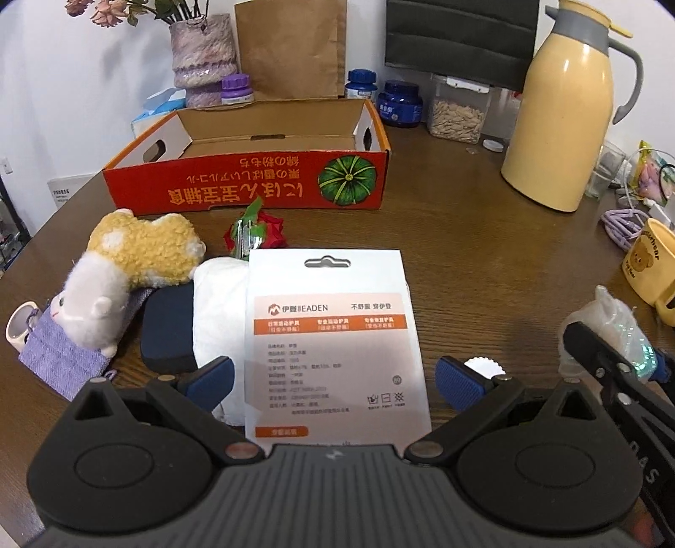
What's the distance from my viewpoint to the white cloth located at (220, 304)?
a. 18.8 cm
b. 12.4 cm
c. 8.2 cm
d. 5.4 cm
a.

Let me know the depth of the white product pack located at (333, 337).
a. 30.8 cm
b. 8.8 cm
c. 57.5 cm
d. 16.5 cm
d.

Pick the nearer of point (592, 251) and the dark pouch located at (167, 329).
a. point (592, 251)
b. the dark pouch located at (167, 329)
b.

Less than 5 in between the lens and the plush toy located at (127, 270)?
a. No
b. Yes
a.

